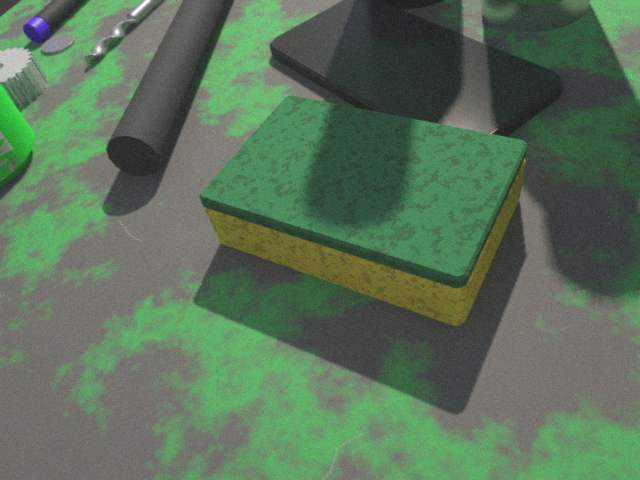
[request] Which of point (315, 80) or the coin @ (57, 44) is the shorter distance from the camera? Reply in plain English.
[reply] Checking point (315, 80) against the coin @ (57, 44), the one with less depth is point (315, 80).
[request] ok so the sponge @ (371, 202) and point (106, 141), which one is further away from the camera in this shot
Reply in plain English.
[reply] For the sponge @ (371, 202) versus point (106, 141), the deeper object is point (106, 141).
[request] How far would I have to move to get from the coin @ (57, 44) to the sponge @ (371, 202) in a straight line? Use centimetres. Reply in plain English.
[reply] The sponge @ (371, 202) lies at a distance from the coin @ (57, 44) of about 29.3 cm.
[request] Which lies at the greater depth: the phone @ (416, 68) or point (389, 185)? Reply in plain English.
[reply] Ranking the phone @ (416, 68) and point (389, 185) by depth, the farther comes out as the phone @ (416, 68).
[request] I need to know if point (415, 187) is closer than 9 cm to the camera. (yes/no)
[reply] No.
